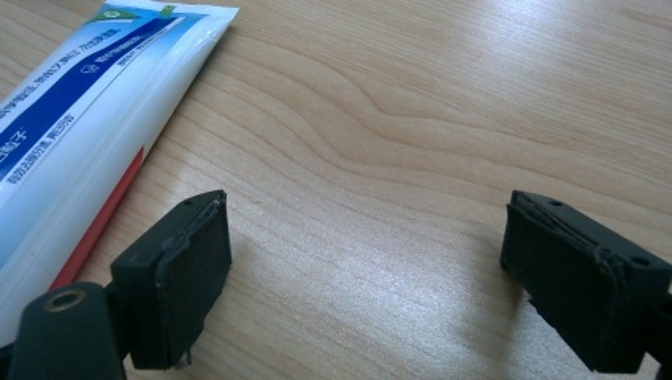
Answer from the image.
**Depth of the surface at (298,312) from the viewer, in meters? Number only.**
0.097

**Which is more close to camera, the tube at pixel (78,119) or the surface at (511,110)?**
tube at pixel (78,119)

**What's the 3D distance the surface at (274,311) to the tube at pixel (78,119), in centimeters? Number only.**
7.8

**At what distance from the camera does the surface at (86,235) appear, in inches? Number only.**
3.8

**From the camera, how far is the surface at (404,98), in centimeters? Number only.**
13.4

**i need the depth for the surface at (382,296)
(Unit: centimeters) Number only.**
9.9

